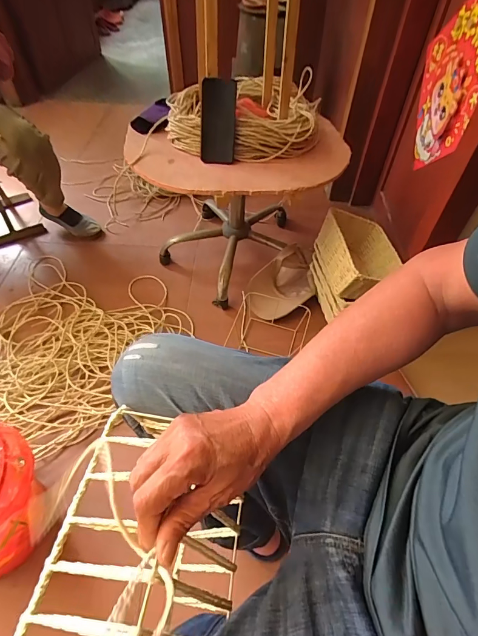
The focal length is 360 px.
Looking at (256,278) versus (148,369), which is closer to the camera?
(148,369)

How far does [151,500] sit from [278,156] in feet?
2.553

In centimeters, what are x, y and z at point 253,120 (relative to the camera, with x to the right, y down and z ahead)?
(3.2, -43.1, 79.4)

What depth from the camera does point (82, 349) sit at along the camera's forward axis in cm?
94.9

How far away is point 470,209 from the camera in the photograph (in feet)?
2.530

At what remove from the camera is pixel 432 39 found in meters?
0.884

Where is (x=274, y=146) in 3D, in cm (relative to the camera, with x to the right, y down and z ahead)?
(8.0, -38.6, 82.0)

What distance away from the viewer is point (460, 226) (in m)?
0.799

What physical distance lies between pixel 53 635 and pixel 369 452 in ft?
2.131

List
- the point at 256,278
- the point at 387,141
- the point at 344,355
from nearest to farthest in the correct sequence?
1. the point at 344,355
2. the point at 256,278
3. the point at 387,141

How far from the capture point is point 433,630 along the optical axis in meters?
0.256

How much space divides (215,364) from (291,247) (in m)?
0.748

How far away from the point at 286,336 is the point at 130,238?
2.161 feet

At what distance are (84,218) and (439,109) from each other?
3.569ft

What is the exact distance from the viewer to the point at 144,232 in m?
1.296

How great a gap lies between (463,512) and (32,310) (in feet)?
3.622

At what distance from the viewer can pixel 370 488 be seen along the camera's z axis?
0.352 metres

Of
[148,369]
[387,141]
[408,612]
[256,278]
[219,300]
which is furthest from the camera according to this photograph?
[387,141]

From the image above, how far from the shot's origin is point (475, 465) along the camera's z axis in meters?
0.265

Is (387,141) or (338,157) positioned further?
(387,141)

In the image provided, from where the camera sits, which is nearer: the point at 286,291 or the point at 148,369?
the point at 148,369

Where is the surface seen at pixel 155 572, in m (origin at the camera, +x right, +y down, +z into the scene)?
(-0.066, 0.202, 0.289)

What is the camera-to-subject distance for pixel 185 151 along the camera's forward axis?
2.743 ft
